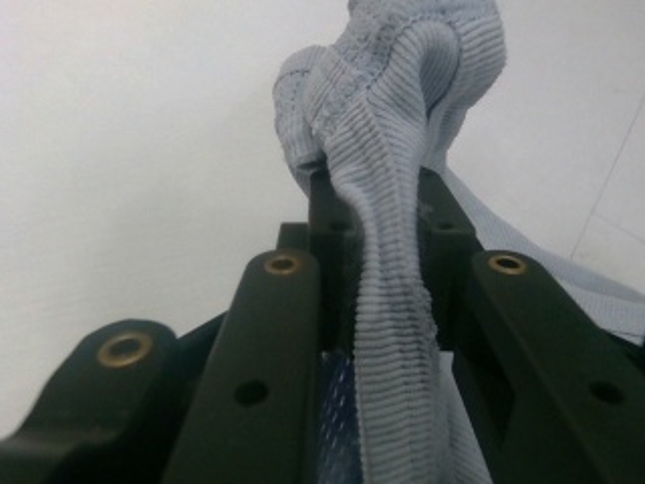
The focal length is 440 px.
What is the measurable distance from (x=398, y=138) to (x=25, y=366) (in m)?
0.14

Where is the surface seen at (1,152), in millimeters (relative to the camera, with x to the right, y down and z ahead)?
(-129, -36, 180)

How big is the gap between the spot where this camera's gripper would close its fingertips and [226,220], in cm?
8.2

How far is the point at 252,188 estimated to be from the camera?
0.599 feet

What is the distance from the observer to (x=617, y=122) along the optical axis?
222 mm

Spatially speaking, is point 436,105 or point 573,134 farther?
point 573,134

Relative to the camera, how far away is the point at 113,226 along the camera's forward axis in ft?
0.55

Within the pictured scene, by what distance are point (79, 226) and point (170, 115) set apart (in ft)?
0.21

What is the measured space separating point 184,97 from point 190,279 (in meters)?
0.09

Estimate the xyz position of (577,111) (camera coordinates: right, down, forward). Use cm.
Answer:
(13.4, -6.8, 22.3)

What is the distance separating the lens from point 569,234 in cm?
18.6

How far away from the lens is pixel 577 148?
0.691 ft

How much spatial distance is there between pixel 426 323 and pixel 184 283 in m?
0.10

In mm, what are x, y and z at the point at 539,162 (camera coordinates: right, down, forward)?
(104, -38, 204)

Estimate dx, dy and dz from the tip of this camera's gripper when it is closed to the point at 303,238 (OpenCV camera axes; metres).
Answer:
(-0.013, 0.004, -0.012)

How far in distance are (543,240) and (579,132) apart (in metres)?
0.07

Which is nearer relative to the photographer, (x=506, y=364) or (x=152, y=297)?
(x=506, y=364)

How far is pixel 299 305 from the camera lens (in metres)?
0.07

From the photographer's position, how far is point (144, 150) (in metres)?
0.19

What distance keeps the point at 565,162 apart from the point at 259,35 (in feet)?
0.55

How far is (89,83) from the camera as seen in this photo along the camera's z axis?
0.20 meters

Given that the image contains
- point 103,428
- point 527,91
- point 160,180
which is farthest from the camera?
point 527,91

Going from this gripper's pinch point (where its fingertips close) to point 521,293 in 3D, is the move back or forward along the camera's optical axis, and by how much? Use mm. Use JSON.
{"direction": "back", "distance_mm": 36}

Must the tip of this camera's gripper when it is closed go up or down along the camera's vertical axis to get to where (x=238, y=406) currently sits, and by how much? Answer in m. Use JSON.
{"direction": "down", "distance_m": 0.024}

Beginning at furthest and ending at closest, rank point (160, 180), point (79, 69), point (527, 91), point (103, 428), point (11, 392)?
point (527, 91), point (79, 69), point (160, 180), point (11, 392), point (103, 428)

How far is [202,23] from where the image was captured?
0.751ft

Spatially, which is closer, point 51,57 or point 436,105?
point 436,105
